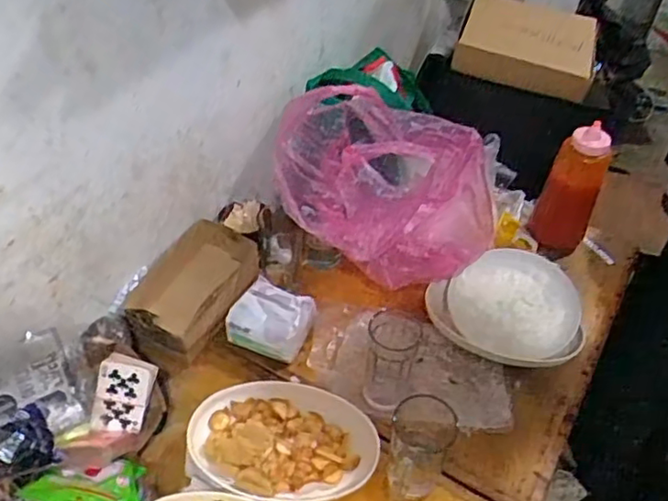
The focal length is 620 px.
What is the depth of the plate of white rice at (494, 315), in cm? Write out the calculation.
Edges: (426, 307), (582, 307)
True size ~ 23.9 cm
Size in the image = 582 - 426 = 156 px
Depth = focal length * true size / size in the image = 620 * 23.9 / 156 = 95.0 cm
